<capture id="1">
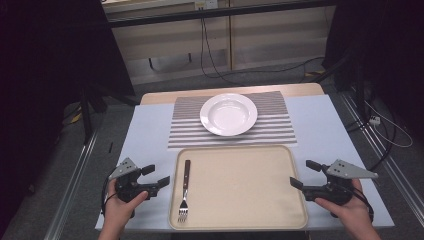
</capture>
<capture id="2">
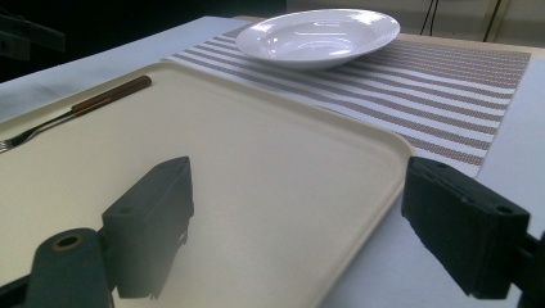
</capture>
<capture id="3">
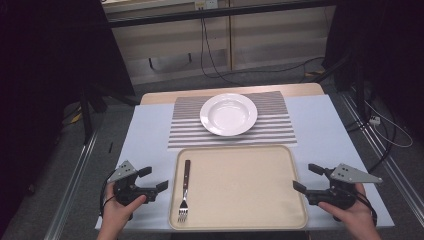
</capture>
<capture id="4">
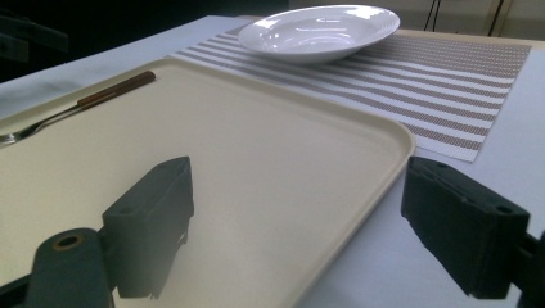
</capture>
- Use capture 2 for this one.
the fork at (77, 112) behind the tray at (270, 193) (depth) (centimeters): 12.4
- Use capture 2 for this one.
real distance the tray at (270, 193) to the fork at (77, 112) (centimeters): 26.6
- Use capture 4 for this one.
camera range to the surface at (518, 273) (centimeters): 6.3
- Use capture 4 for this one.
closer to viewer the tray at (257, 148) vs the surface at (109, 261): surface at (109, 261)
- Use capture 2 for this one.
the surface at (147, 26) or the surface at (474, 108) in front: surface at (474, 108)
